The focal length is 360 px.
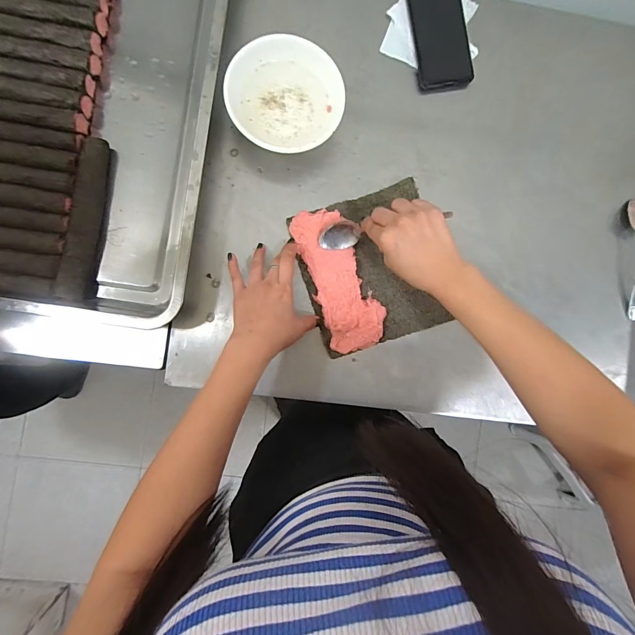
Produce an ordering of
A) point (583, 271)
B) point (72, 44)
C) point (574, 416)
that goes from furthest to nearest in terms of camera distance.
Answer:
point (583, 271) > point (72, 44) > point (574, 416)

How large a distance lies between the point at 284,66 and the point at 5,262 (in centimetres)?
41.4

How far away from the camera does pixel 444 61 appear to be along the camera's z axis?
0.498m

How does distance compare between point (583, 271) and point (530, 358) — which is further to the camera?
point (583, 271)

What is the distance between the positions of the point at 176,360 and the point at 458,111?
20.20 inches

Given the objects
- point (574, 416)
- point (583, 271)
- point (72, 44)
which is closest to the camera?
point (574, 416)

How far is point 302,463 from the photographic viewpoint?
1.358 ft

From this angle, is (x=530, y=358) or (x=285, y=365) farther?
(x=285, y=365)

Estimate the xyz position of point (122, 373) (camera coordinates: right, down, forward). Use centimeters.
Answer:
(-66.7, 19.4, 121.7)

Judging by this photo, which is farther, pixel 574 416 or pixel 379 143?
pixel 379 143

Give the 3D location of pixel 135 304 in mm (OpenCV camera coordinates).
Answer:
(-239, -16, 465)

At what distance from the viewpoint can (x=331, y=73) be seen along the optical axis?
1.472ft

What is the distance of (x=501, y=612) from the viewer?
13.4 centimetres

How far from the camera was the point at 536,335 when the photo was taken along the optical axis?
312 millimetres

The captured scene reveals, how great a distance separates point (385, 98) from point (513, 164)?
20.3 cm

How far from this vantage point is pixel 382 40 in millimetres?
497

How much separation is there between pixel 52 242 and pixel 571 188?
697 mm

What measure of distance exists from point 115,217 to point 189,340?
18.8cm

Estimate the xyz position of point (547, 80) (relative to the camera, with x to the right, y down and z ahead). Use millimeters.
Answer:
(331, -341, 510)

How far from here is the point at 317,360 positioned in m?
0.475

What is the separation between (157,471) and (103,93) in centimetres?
48.1

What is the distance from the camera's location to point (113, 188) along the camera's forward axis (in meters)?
0.470

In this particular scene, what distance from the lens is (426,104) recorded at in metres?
0.499
